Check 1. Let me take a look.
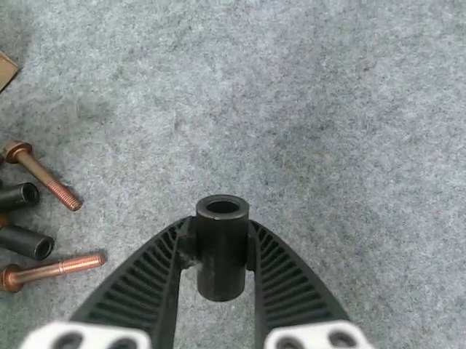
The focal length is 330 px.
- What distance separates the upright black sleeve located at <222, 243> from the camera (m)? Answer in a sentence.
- Its depth is about 0.119 m.
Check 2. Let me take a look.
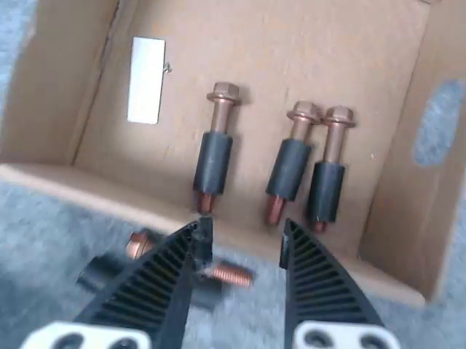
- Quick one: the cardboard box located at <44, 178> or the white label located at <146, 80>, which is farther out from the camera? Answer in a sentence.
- It would be the white label.
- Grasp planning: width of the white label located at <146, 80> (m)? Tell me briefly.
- 0.018 m
